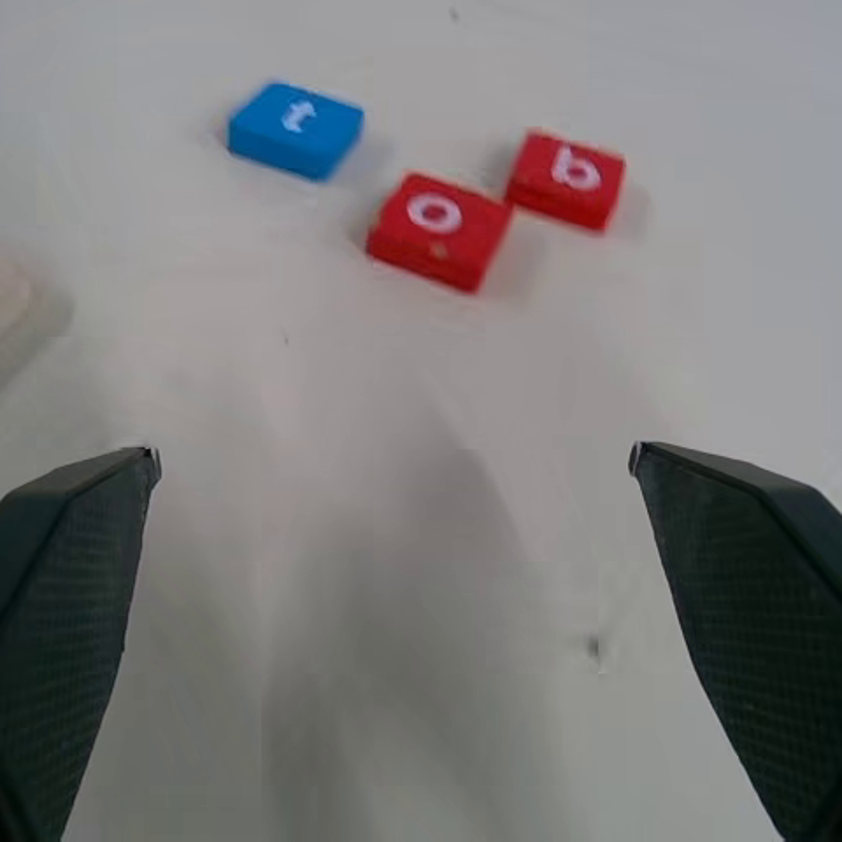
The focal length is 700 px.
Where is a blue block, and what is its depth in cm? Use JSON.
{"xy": [293, 130], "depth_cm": 19.3}
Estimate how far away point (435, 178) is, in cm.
18.6
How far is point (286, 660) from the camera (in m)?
0.12
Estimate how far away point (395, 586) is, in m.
0.13
